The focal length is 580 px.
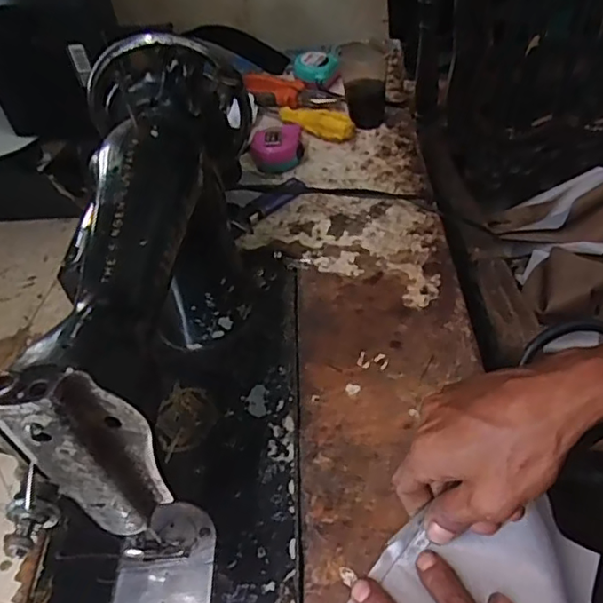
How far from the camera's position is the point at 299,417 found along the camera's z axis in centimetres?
45.4

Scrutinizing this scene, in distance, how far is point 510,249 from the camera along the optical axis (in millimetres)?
1059

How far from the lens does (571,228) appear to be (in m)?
0.942

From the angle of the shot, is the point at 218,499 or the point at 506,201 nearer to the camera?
the point at 218,499

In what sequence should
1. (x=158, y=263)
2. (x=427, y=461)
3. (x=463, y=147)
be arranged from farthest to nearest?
(x=463, y=147) → (x=158, y=263) → (x=427, y=461)

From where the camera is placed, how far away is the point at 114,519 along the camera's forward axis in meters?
0.339

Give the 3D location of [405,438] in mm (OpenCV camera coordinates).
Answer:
(79, 102, 426)

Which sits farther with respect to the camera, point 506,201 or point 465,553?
point 506,201

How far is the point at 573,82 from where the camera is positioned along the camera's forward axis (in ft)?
3.165

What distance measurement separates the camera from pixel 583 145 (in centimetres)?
102.7

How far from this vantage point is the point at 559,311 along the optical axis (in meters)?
0.839

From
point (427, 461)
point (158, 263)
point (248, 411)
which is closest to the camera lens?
point (427, 461)

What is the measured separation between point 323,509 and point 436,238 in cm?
28.8

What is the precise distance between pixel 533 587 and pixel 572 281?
60.3cm

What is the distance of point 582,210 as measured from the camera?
937mm

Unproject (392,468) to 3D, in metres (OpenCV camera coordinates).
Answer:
(0.067, 0.120, 0.413)

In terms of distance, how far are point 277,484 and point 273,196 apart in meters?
0.312

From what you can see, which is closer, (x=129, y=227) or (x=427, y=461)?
(x=427, y=461)

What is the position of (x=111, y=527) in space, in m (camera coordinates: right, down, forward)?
(-0.109, 0.132, 0.345)

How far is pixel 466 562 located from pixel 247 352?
0.790ft

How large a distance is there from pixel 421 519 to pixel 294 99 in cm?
55.2

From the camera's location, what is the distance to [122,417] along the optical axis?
0.940ft

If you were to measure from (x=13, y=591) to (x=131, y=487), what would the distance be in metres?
0.148
